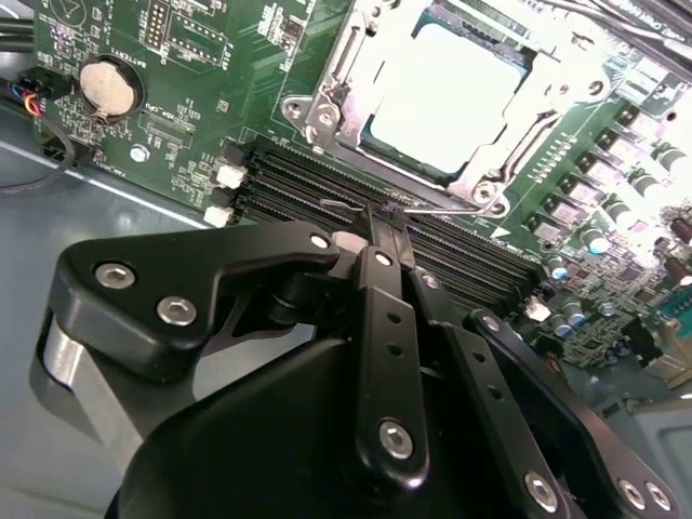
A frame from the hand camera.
Is the distance from the camera to the silver cpu cover at column 336, row 65 smaller than the distance from the camera to pixel column 313, row 488? (yes/no) Answer: No.
Is the distance from the camera to the pale silver cpu at column 449, row 91 smaller than the distance from the camera to pixel column 458, row 382? (yes/no) Answer: No.
Is the distance from the camera to pixel column 105, row 380 smaller than the distance from the camera to the coin battery at column 111, row 89? (yes/no) Answer: Yes.
